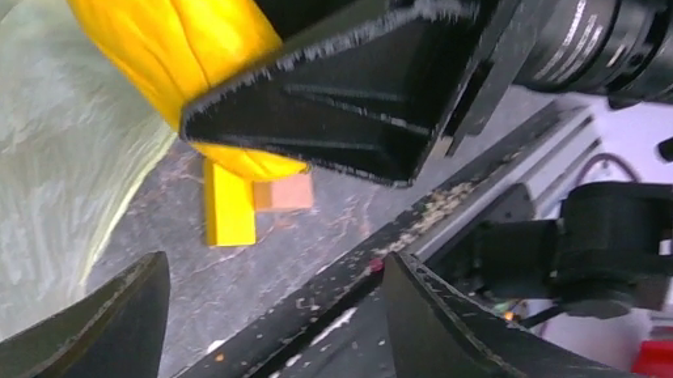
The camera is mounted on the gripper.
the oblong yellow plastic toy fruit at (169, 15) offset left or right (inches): left by 1.2
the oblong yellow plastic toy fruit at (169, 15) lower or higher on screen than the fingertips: higher
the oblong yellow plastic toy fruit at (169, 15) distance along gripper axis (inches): 2.7
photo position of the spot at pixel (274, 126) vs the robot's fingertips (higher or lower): higher
